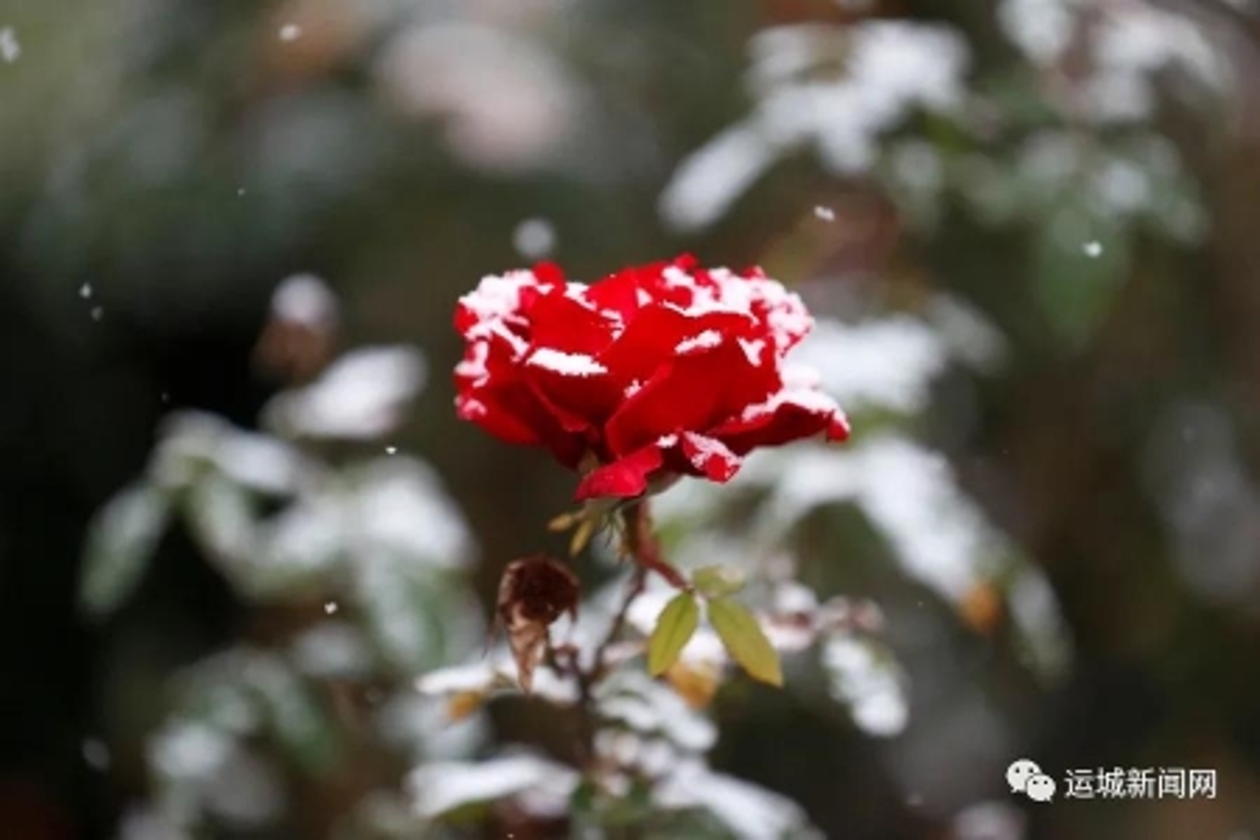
> Please, the length of the red rose at x=639, y=371?
[a] 3.1 in
[b] 0.9 in
[c] 1.7 in
a
> the green leaf at x=121, y=547, width
Use inches.
0.8 in
> which one closer to camera, the green leaf at x=121, y=547 or the rose petal at x=693, y=396?
[a] the green leaf
[b] the rose petal
b
